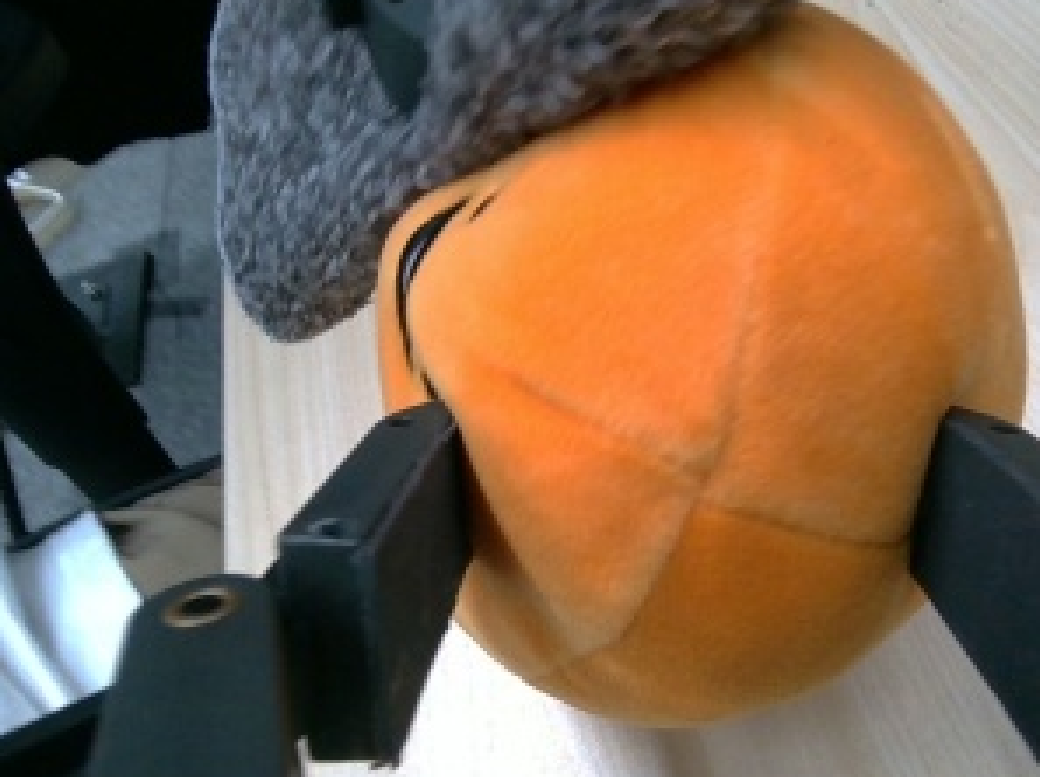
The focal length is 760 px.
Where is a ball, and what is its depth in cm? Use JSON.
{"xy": [716, 379], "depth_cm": 9.4}
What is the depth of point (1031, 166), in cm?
23.7
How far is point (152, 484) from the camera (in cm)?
46.5
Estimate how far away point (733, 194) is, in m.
0.095
